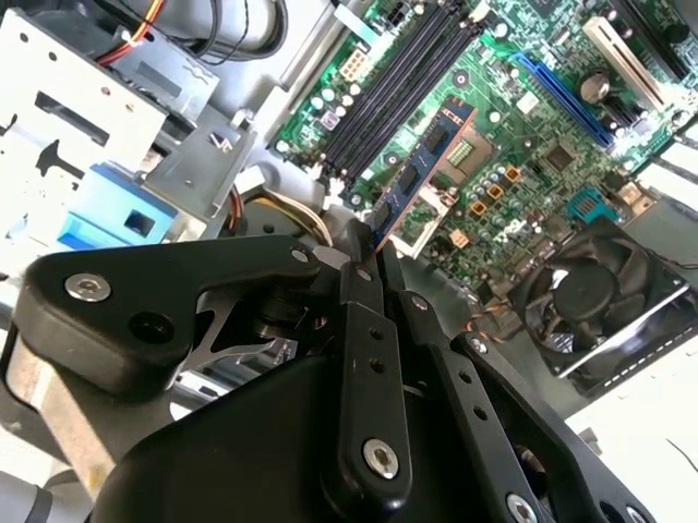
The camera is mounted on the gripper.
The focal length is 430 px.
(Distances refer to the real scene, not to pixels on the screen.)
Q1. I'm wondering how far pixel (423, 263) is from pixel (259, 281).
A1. ~31 cm

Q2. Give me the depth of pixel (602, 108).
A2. ~32 cm

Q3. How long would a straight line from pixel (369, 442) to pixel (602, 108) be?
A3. ~35 cm

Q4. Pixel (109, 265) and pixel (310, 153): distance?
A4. ~27 cm

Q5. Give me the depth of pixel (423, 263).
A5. ~39 cm

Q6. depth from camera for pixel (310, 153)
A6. ~33 cm

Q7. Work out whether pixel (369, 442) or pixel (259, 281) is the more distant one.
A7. pixel (259, 281)

